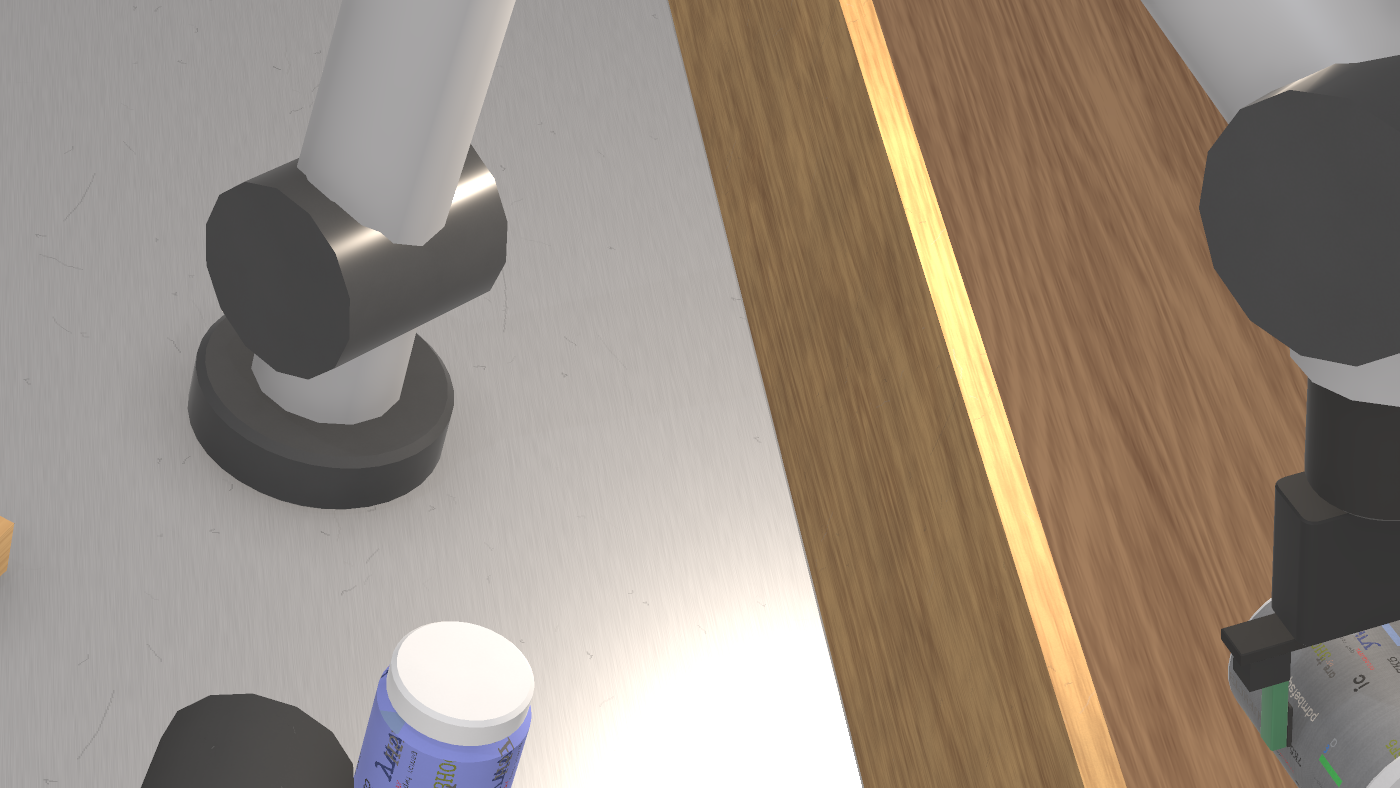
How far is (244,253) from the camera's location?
1602 mm

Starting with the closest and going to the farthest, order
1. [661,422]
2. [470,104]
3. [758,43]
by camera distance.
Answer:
[470,104]
[661,422]
[758,43]

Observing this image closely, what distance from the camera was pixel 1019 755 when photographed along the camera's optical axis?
154.8 cm

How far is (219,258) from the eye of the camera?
1.616 metres

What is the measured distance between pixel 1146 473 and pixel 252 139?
3.849ft

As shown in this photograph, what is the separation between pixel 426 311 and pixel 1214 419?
4.667ft

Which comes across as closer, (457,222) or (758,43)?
(457,222)

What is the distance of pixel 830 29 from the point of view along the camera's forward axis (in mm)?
1907

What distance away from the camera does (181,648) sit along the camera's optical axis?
5.139 ft

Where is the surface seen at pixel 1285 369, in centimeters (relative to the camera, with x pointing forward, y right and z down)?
(300.1, 51.3, -2.1)

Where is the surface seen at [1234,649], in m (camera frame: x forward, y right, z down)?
(1.280, 0.200, 0.095)

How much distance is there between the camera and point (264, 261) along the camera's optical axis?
1.594 meters

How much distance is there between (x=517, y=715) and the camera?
4.561 feet

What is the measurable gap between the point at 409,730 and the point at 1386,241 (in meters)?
0.470

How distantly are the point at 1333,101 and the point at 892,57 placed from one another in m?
2.111

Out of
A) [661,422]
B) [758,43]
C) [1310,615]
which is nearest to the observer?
[1310,615]

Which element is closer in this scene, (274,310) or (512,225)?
(274,310)

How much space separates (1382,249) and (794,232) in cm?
82.8

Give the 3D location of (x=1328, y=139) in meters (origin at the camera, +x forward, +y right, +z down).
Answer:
(1.130, 0.207, -0.084)

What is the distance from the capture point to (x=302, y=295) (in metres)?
1.585

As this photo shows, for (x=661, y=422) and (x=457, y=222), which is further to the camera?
(x=661, y=422)

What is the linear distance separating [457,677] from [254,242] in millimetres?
293

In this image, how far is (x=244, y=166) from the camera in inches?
72.66
